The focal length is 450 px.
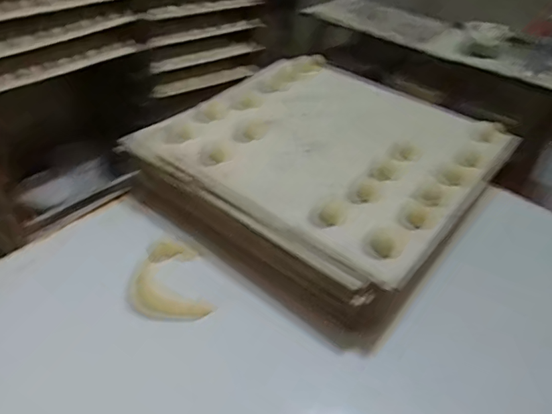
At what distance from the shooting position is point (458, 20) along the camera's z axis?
2.142 meters

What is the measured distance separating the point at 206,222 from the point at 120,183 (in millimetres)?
945

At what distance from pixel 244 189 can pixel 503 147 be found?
60.4 cm

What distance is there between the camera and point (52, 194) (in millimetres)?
2043

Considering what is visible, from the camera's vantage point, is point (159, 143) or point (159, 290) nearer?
point (159, 290)

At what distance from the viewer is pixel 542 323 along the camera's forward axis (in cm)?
115.9

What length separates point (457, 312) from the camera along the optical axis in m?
1.222

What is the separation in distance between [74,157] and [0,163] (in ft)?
1.911

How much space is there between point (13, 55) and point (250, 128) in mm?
918

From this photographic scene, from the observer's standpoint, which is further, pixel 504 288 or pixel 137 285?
pixel 504 288

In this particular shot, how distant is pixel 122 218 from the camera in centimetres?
91.7

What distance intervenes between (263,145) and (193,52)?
1.100 m

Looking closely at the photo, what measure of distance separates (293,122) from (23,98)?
1.351 metres

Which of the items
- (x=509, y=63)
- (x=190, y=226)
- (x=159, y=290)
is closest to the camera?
(x=159, y=290)

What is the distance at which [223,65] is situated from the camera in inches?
71.12

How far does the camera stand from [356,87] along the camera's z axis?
3.896 ft

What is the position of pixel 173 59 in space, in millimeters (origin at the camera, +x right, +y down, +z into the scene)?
(-391, -563, 1733)

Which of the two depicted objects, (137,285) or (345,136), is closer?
(137,285)

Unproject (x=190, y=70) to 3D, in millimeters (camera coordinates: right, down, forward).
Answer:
(-339, -544, 1797)

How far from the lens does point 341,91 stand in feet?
4.016

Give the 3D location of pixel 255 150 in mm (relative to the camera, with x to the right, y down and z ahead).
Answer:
(-40, -110, 879)

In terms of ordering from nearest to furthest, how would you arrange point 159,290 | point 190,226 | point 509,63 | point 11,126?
1. point 159,290
2. point 190,226
3. point 509,63
4. point 11,126

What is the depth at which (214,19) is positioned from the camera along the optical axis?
1.724 meters
